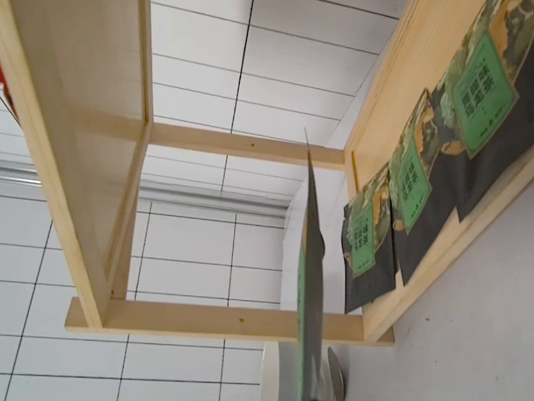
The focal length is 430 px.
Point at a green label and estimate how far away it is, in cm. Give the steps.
Location: (362, 219)
Edge pixels: (359, 209), (362, 273)
Span in pixels = sqrt((362 - 359)**2 + (273 - 209)**2) = 64 px
Physical span ~ 4.9 cm
Distance = focal length * physical span / span in pixels = 430 * 4.9 / 64 = 32.9 cm
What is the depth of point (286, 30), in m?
0.456
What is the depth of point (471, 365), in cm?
23.4
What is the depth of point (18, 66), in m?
0.130
